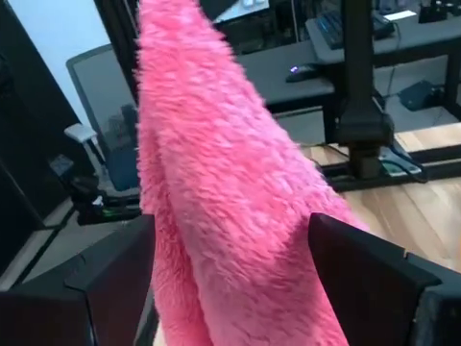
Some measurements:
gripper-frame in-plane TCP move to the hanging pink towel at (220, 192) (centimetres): left 0.5, up 1.3
